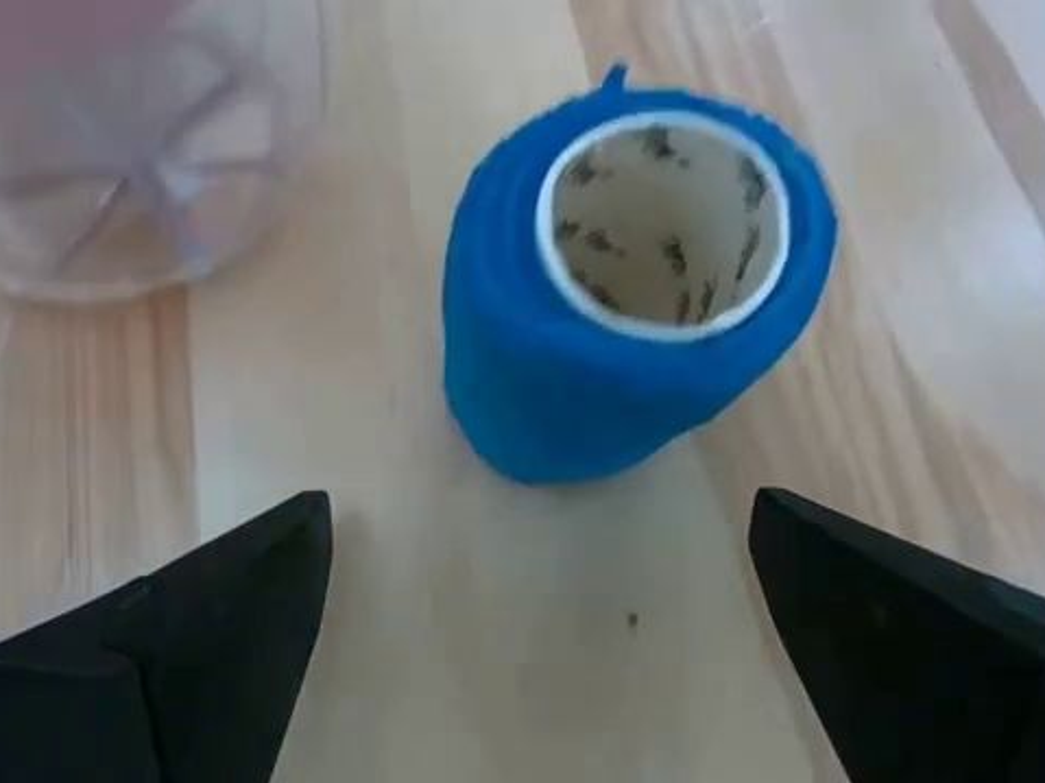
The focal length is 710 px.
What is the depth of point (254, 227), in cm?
13.9
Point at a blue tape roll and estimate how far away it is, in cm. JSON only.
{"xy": [574, 395], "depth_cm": 8.6}
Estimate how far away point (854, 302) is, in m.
0.146
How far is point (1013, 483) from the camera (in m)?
0.135
